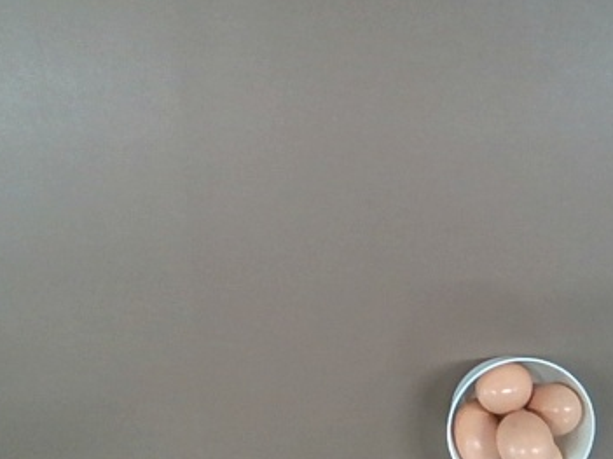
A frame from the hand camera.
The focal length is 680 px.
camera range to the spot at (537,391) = 0.539 meters
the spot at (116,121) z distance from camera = 0.557 meters
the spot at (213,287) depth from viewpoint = 0.568 meters
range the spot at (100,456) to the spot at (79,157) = 0.256 meters
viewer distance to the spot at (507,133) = 0.548 meters
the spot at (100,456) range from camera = 0.586 meters
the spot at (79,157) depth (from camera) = 0.560 meters
